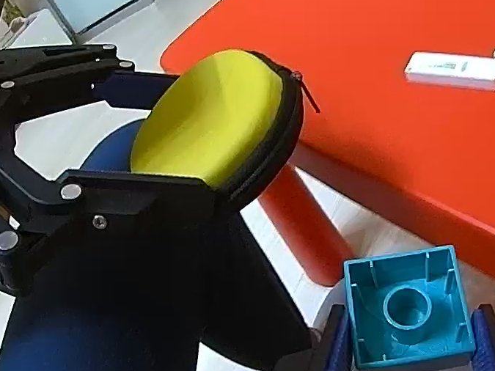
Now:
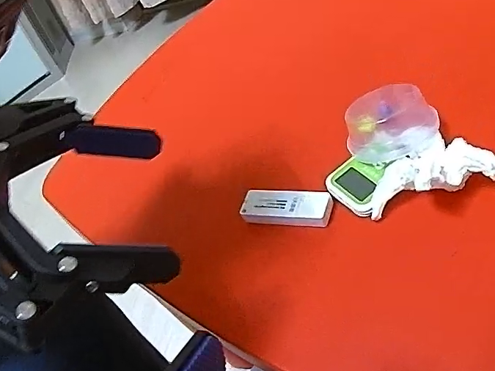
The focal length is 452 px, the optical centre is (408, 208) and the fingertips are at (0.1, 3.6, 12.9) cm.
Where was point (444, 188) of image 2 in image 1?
out of view
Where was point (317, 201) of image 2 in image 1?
[488, 67]
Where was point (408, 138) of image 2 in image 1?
out of view
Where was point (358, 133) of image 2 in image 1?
out of view
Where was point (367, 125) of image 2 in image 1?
out of view
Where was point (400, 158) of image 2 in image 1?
out of view
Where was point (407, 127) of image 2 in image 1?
out of view
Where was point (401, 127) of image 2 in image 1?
out of view
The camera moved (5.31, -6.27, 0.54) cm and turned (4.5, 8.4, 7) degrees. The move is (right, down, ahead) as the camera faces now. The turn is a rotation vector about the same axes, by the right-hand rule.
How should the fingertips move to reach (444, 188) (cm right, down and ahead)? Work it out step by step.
Match in image 1: out of view, so can't triangulate
Depth by eye ≈ 25.3 cm
Right of the camera = (x − centre x) × depth / focal length = (444 − 408) × 25.3 / 452 = 2.0 cm
Down from the camera = (y − centre y) × depth / focal length = (188 − 208) × 25.3 / 452 = -1.1 cm
From the fingertips = (right, down, depth) − fingertips = (2.0, -1.1, 25.3) − (0.1, 3.6, 12.9) = (1.9, -4.7, 12.4) cm
Is that point where the fingertips would close? no
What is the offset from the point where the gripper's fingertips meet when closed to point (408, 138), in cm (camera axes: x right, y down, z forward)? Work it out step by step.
Match in image 1: out of view, so can't triangulate
Depth by eye ≈ 27.0 cm
Right of the camera = (x − centre x) × depth / focal length = (408 − 408) × 27.0 / 452 = 0.0 cm
Down from the camera = (y − centre y) × depth / focal length = (138 − 208) × 27.0 / 452 = -4.2 cm
From the fingertips = (right, down, depth) − fingertips = (0.0, -4.2, 27.0) − (0.1, 3.6, 12.9) = (-0.1, -7.8, 14.1) cm
Is that point where the fingertips would close? no
